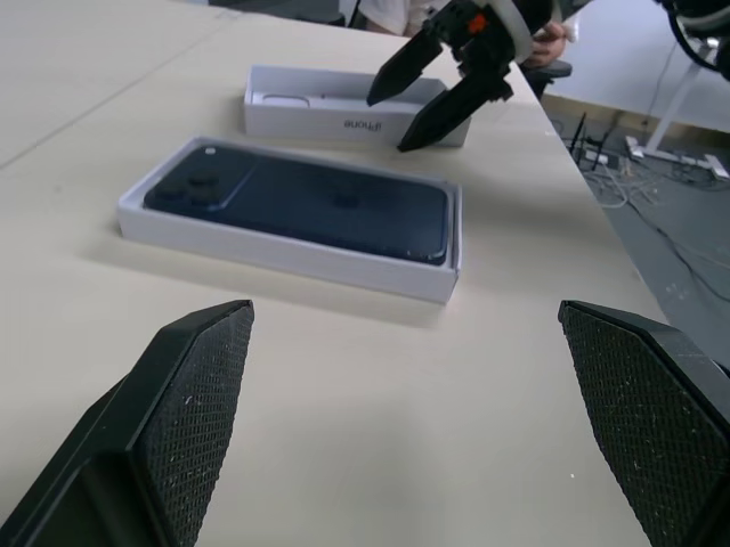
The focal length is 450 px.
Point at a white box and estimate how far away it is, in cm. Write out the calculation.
Position in the image: (286, 244)
Opposite edges: (140, 181), (461, 246)
Apparent span = √((461 - 140)² + (246 - 181)²) = 328 px
True span ≈ 16.9 cm
Distance from the camera = focal length · true span / apparent span = 450 · 16.9 / 328 = 23.2 cm
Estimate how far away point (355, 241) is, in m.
0.219
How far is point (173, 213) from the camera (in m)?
0.216
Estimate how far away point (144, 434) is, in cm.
5.7
